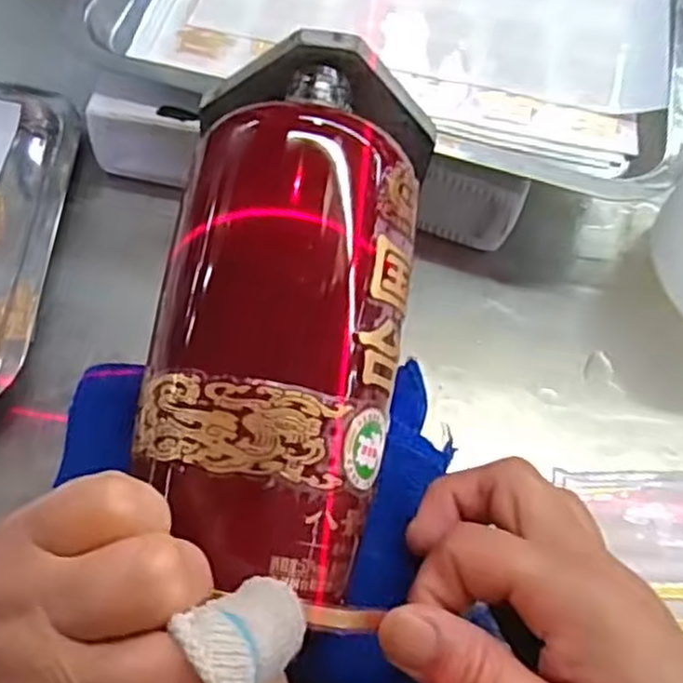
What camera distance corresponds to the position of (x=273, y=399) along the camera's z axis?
211 millimetres

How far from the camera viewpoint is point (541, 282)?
0.401 m

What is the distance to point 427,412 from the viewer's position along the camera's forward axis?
1.141ft

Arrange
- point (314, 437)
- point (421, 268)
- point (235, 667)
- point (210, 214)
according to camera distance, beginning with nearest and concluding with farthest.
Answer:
point (235, 667)
point (314, 437)
point (210, 214)
point (421, 268)

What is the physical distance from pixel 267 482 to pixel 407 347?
166 millimetres

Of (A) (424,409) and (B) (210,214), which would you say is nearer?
(B) (210,214)

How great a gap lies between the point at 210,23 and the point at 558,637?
32.7 cm

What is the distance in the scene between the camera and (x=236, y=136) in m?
0.248

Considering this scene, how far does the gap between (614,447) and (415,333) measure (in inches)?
4.09

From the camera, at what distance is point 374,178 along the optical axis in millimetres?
235

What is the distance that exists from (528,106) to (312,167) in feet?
0.558

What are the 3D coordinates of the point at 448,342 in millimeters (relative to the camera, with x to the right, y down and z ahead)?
(52, 1, 367)

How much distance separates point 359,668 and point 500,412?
0.146 meters

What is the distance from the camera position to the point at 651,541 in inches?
13.08

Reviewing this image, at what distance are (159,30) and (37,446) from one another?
0.721 ft

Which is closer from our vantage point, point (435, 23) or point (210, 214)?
point (210, 214)

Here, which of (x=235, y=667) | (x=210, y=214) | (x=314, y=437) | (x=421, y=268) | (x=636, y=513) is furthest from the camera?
(x=421, y=268)

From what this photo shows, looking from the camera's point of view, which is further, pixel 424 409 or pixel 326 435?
pixel 424 409

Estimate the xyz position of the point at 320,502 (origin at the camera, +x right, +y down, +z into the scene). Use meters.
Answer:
(-0.007, 0.047, 0.216)

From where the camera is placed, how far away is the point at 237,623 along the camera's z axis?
0.554 ft

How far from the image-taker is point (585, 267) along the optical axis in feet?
1.315

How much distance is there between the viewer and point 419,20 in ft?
1.272

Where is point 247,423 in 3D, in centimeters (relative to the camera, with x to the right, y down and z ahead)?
(-2.7, 2.4, 20.9)
